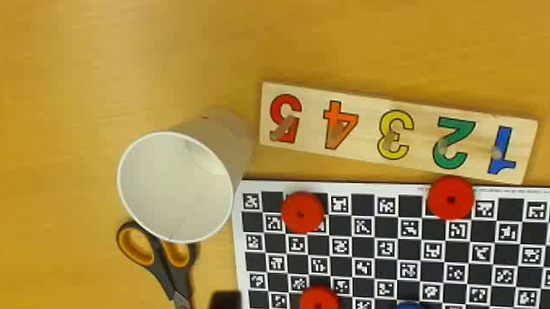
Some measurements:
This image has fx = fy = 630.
Operator: Which horizontal direction in the image must a gripper holding the wooden number block at (420, 135) go to deliver it to the white cup, right or left?
[1] right
[2] left
Robot: [2] left
Operator: Would nudging the wooden number block at (420, 135) leftward in the camera's view give it more room from the white cup?
[1] yes
[2] no
Robot: [2] no
Operator: When the checkered board at (405, 272) is dragged toward the photo's centre, which side of it leads, right or left?
[1] left
[2] right
Robot: [1] left
